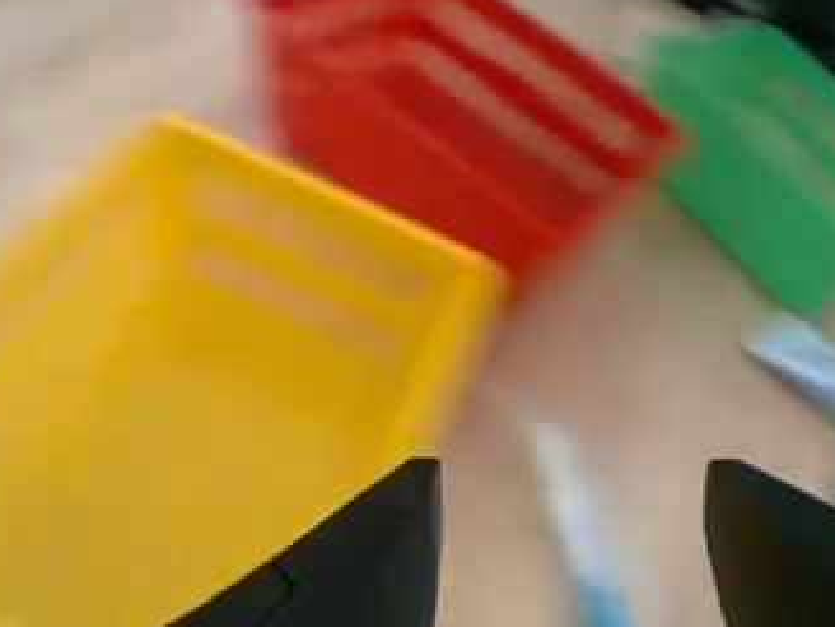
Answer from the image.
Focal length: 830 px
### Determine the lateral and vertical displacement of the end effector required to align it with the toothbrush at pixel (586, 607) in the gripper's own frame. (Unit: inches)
Right by 0.6 in, down by 4.2 in

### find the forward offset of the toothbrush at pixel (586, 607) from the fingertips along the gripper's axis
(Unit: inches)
4.8 in

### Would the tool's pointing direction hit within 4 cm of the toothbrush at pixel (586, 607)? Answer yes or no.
No

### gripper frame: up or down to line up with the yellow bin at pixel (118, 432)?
Down

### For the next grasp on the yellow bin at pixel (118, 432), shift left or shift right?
Left

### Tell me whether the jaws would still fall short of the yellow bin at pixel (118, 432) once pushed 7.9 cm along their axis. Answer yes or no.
Yes

